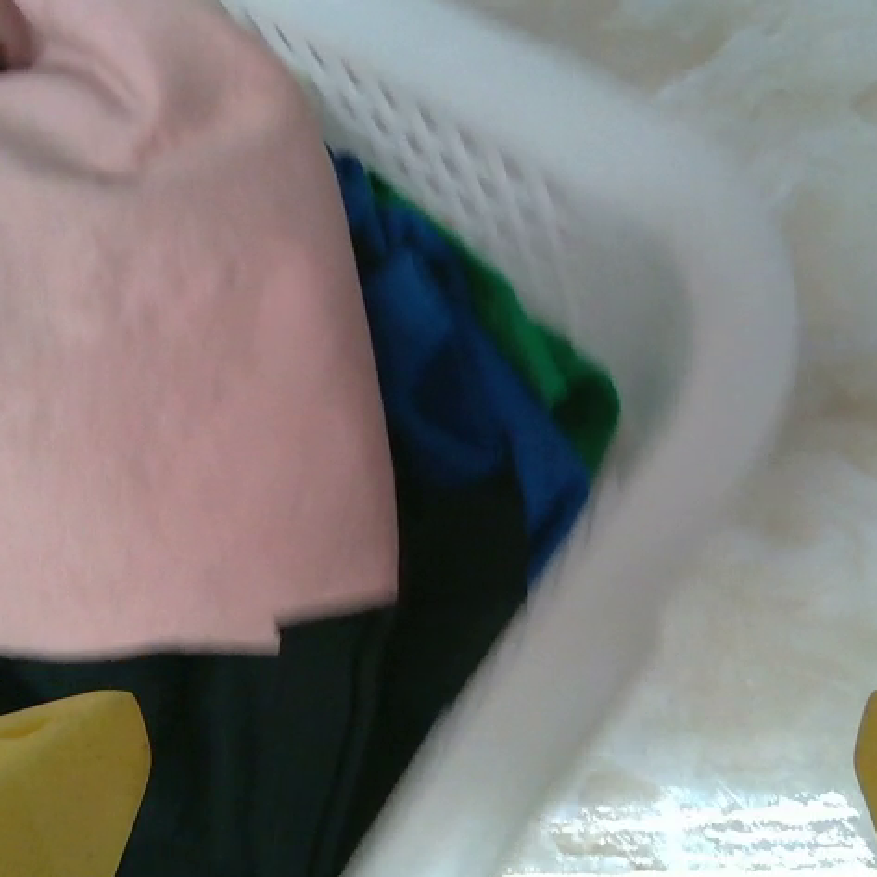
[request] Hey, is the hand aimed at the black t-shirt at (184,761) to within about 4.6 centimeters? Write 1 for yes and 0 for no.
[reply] 0
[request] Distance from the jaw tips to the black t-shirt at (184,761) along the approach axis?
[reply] 5.4 centimeters
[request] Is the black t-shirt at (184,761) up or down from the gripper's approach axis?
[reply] down
